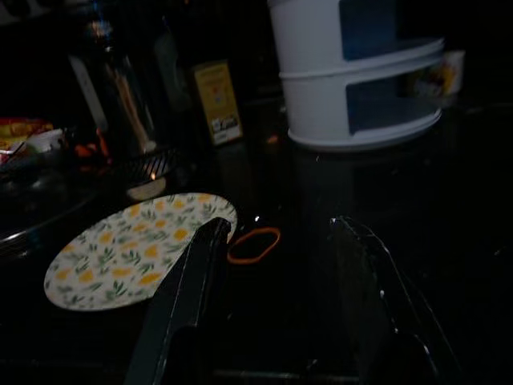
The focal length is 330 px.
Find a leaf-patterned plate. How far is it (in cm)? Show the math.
Position in the image: (113, 266)
Opposite edges: (48, 297), (232, 205)
Apparent size = sqrt((232 - 48)**2 + (297 - 205)**2) = 206 px
Real size ~ 18.6 cm
Depth = focal length * real size / apparent size = 330 * 18.6 / 206 = 29.8 cm
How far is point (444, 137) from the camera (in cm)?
43.7
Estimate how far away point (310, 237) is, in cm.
29.1
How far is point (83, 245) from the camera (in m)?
0.351
